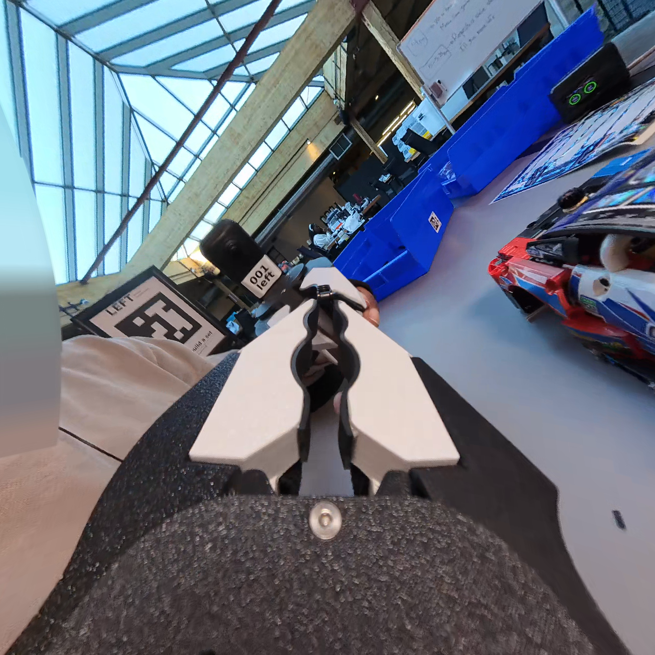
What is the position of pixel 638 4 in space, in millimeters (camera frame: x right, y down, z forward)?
(3585, -3727, 3168)

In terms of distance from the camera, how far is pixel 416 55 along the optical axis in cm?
227.5

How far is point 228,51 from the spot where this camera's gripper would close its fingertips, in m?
7.158

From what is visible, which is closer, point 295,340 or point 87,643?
point 87,643

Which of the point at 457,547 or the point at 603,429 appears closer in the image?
the point at 457,547

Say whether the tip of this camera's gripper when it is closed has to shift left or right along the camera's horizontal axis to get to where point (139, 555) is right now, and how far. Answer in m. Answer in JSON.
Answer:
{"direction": "left", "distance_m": 0.031}

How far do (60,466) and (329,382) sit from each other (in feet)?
0.870

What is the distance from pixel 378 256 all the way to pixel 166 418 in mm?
679

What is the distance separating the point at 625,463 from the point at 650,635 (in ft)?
0.178

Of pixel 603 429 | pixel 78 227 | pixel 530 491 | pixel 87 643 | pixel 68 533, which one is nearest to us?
pixel 87 643

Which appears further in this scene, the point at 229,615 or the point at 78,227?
the point at 78,227

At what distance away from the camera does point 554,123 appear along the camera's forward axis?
1.619ft

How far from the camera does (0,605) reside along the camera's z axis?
143 millimetres

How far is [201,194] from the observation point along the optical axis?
16.359 feet

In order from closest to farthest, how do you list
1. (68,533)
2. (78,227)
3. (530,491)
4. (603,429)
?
(530,491)
(603,429)
(68,533)
(78,227)

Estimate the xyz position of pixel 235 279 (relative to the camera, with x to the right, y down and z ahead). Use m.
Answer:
(-0.093, -0.048, 0.277)

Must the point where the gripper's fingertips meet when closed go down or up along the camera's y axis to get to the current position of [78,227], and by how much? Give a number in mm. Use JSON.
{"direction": "up", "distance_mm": 1794}

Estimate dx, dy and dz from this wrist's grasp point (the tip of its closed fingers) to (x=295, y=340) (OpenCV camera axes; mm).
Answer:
(-12, 19, -51)

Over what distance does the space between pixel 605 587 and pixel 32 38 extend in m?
6.284

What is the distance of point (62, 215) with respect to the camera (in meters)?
4.656

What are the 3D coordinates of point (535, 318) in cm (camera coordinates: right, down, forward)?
(13.9, -0.6, 18.4)

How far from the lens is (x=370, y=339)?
0.103 m

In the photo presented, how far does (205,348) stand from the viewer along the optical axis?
2.669 feet

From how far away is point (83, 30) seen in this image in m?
3.813

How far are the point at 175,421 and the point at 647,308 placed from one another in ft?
0.570

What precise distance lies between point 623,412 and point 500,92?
821 mm

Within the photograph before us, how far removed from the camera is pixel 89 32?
12.678 feet
